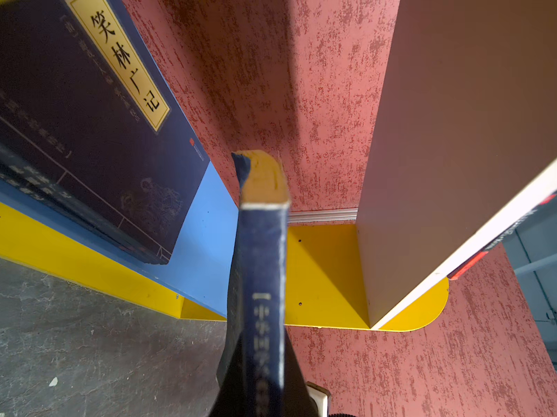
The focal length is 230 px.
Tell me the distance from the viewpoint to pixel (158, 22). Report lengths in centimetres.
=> 39.1 centimetres
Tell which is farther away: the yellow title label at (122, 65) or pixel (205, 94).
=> pixel (205, 94)
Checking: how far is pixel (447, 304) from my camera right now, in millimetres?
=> 818 millimetres
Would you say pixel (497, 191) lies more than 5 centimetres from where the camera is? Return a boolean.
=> true
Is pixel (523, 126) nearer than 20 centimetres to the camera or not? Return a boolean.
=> true
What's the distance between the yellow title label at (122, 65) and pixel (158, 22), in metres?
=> 0.310 metres
